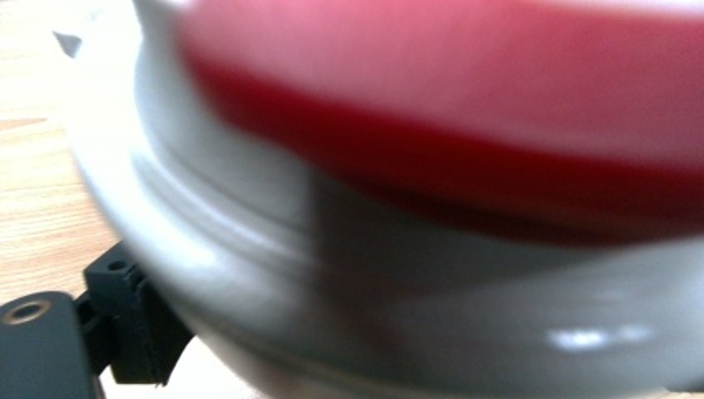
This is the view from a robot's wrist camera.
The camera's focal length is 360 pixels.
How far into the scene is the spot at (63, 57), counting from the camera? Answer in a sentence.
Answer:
The photo places the spot at (63, 57) at a depth of 0.28 m.
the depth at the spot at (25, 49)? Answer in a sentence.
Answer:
The distance from the camera to the spot at (25, 49) is 0.29 m.
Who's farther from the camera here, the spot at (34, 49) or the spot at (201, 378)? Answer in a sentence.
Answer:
Measured from the camera, the farther of the spot at (34, 49) and the spot at (201, 378) is the spot at (34, 49).
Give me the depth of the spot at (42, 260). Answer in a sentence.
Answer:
The camera's distance to the spot at (42, 260) comes out to 0.18 m.
